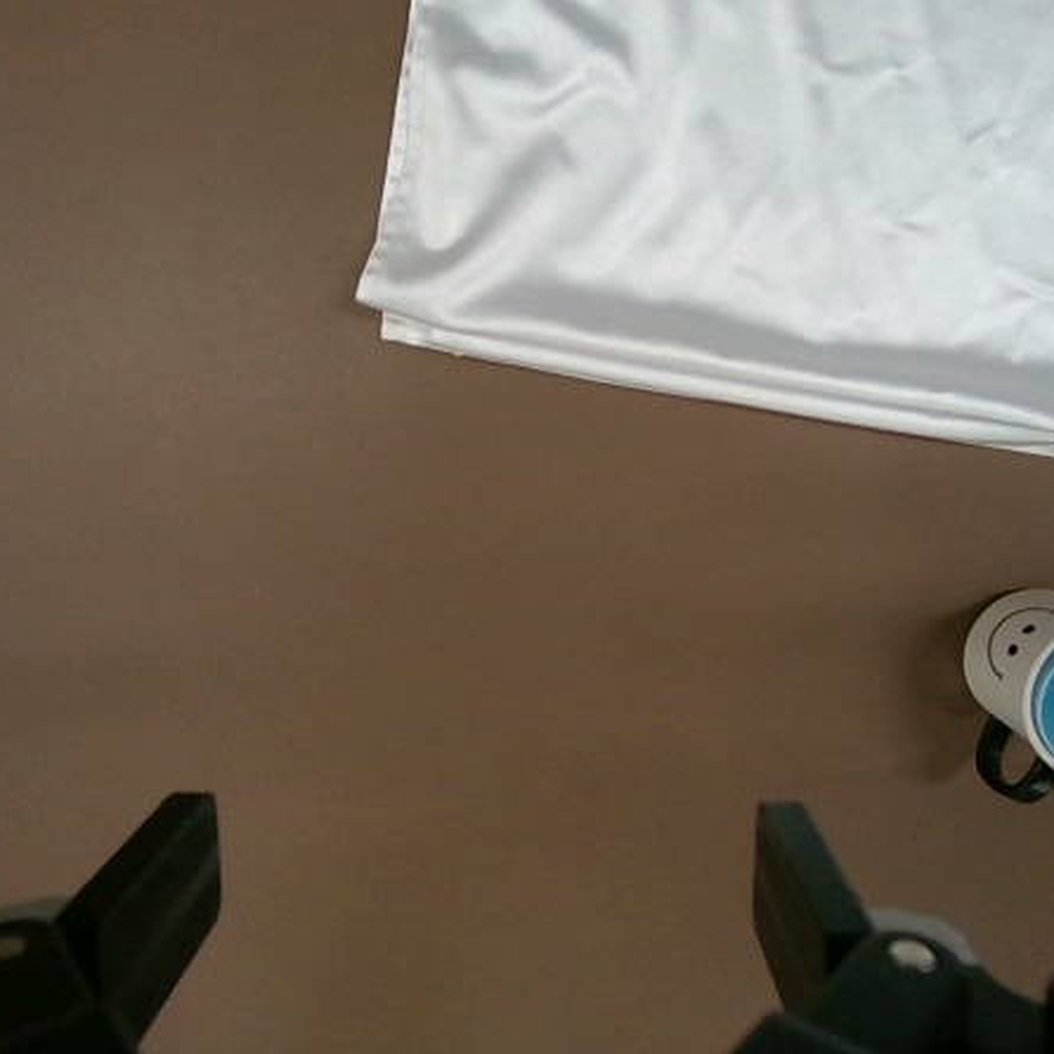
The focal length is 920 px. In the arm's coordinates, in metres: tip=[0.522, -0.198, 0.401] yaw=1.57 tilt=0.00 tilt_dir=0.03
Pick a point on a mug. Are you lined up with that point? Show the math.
Mug: at (1026, 653)
Spot straight below the gripper: (530, 537)
Gap right in the picture ≈ 0.275 m
Gap up in the picture ≈ -0.060 m
Picture right, in the arm's axes = (cos(yaw), sin(yaw)) = (cos(1.57), sin(1.57)) = (0.001, 1.000)
Picture up, in the arm's axes = (-sin(yaw), cos(yaw)) = (-1.000, 0.001)
Move = gap right × picture right + gap up × picture up = 0.275 × (0.001, 1.000) + (-0.060) × (-1.000, 0.001) = (0.060, 0.275) m
Target = tip + move = (0.522, -0.198) + (0.060, 0.275) = (0.582, 0.077) m
Length of the move = √(0.060² + 0.275²) = 0.281 m
Lined up (within 0.02 m)? 0.281 ≥ 0.02, so no
